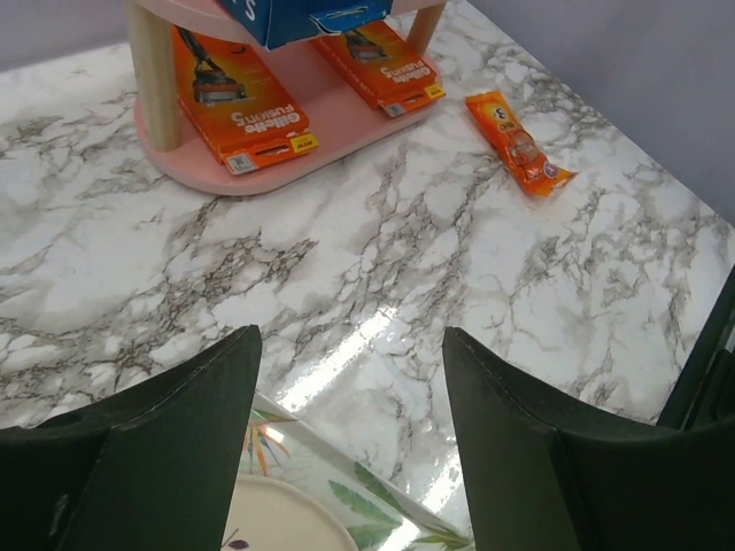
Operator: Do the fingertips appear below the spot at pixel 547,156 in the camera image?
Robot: Yes.
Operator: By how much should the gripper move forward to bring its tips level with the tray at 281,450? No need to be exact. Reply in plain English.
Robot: Along the tool axis, the tray at 281,450 sits beyond the tool tip by 4cm.
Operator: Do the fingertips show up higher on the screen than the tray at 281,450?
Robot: Yes.
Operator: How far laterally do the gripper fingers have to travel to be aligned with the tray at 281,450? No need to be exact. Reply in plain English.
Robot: With respect to the gripper tips, the lateral displacement of the tray at 281,450 is 6cm left.
